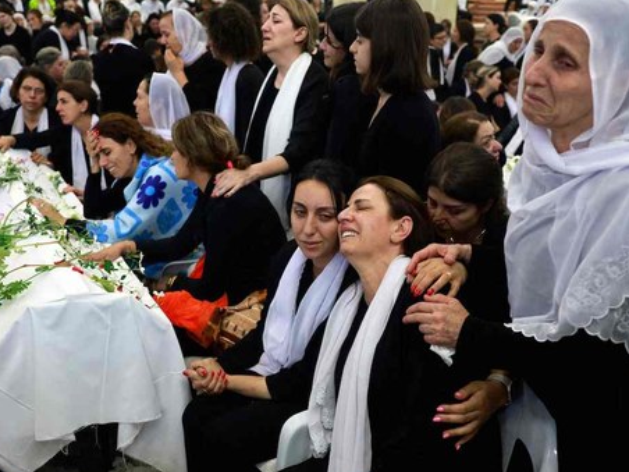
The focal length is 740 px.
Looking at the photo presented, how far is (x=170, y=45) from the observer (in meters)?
4.90

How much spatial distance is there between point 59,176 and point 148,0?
11.7 m

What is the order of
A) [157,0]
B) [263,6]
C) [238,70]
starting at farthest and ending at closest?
[157,0]
[263,6]
[238,70]

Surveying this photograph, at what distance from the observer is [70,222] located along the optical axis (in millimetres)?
3460

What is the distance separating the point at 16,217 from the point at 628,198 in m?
2.72

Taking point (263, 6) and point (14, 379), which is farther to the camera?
point (263, 6)

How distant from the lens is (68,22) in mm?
9787

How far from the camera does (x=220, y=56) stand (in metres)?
4.11

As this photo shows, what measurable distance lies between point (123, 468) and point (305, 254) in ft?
3.68

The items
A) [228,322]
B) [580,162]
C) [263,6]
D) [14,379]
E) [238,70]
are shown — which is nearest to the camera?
[580,162]

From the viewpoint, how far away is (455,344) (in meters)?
1.71

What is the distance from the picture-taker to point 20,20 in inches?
414

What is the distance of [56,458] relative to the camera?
2.95 metres

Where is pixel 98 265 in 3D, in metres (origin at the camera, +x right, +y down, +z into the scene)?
(-0.82, 0.11, 2.80)

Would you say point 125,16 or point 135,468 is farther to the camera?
point 125,16

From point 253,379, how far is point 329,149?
47.5 inches

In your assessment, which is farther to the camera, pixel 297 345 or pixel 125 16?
pixel 125 16

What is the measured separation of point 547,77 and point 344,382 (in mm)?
911

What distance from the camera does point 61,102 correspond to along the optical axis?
4513 millimetres

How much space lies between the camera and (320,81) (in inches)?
141

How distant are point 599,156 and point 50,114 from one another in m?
4.31

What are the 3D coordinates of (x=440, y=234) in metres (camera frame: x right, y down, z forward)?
(0.41, 0.00, 2.45)

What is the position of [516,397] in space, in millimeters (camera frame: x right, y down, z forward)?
(517, 413, 1920)
